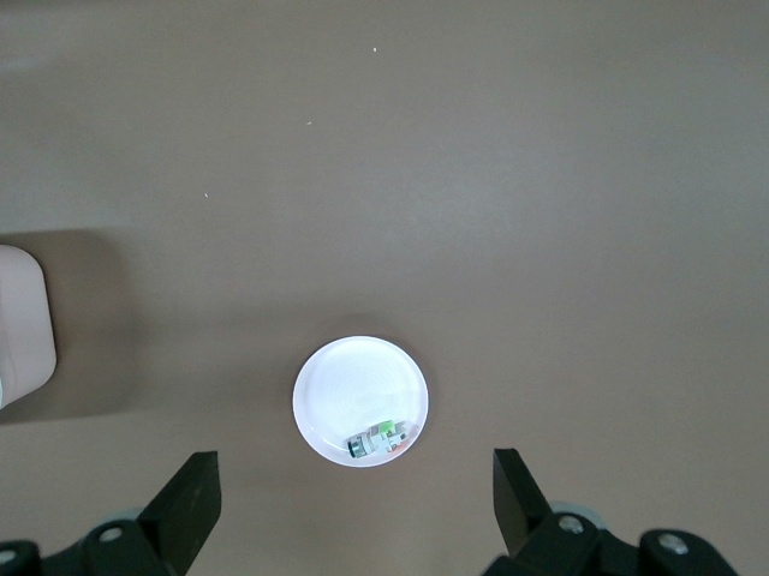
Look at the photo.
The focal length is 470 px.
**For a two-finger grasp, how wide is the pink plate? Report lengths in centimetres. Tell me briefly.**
I'd put it at 18.6 cm.

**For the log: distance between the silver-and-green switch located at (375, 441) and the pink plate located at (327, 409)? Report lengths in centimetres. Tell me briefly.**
Somewhere around 7.9 cm.

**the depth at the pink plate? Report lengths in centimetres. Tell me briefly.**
It's 64.7 cm away.

